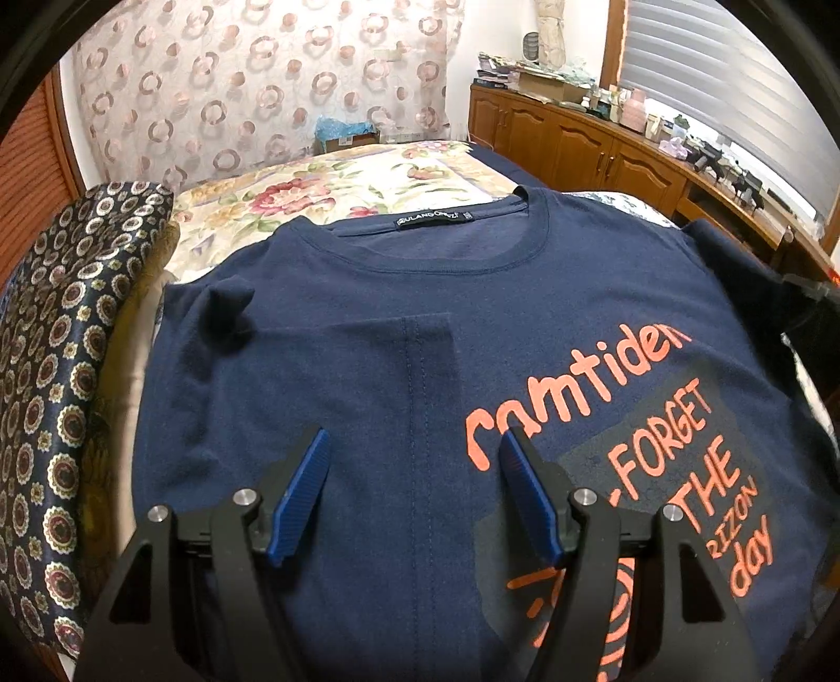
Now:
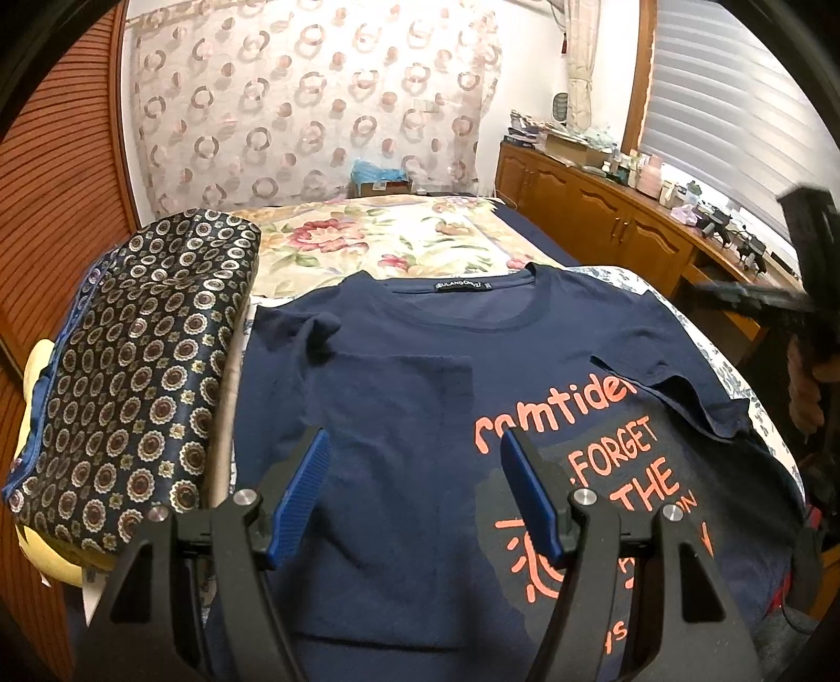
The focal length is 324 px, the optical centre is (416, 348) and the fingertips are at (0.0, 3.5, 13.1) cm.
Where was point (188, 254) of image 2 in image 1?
[86, 240]
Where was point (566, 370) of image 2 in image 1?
[589, 321]
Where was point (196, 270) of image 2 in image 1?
[88, 258]
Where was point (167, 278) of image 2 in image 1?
[64, 275]
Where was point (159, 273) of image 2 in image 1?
[56, 272]
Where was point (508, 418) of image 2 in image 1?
[516, 405]
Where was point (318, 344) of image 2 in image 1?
[229, 323]
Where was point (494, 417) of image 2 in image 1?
[495, 407]
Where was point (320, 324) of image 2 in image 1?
[221, 295]
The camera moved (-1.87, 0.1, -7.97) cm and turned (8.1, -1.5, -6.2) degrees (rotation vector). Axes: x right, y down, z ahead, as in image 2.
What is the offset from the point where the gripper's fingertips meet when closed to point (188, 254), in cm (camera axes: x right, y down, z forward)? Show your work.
In image 1: (86, 240)
Lens distortion: too large to triangulate
Estimated depth ≈ 21.6 cm
Right of the camera ≈ -19.4 cm
Down from the camera ≈ -8.0 cm
From the fingertips = (right, down, depth) - fingertips = (-19.4, -8.0, 21.6) - (0.0, 3.5, 13.1) = (-19.4, -11.5, 8.5) cm
Between the fingers? no
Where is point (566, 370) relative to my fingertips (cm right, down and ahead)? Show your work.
In image 1: (589, 321)
Lens distortion: large, but it has little effect on this depth
With the camera's turn undone = (589, 321) rotated by (-8.1, 1.5, 6.2) degrees = (600, 386)
Parallax in x = 600 - 566 = 34 px
Pixels from centre = 600 - 416 = 184 px
Depth = (focal length × move right - pixels from centre × move ahead) / parallax = (324 × (-1.87) - 184 × (-7.97)) / 34 = (-605.88 - (-1466.48)) / 34 = 860.6 / 34 = 25.3 cm
Right of the camera ≈ 12.7 cm
Down from the camera ≈ 1.8 cm
From the fingertips = (right, down, depth) - fingertips = (12.7, 1.8, 25.3) - (0.0, 3.5, 13.1) = (12.7, -1.7, 12.2) cm
Between the fingers? no
